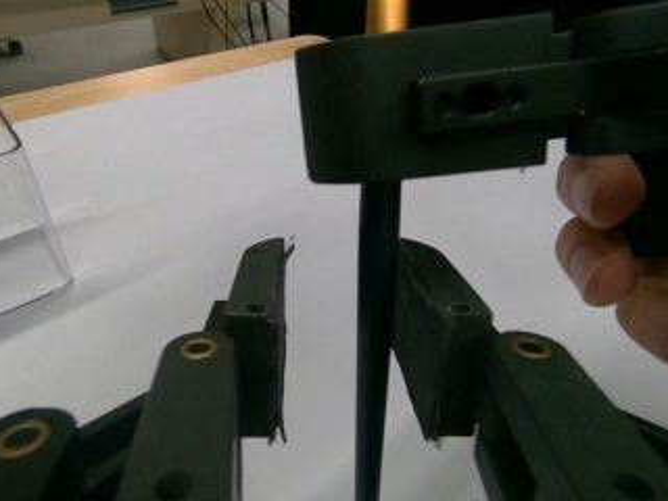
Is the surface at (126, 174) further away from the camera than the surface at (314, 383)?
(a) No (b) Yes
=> (b)
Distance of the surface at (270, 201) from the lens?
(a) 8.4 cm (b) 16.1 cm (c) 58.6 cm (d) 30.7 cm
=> (d)
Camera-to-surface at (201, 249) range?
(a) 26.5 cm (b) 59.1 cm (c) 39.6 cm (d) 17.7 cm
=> (a)
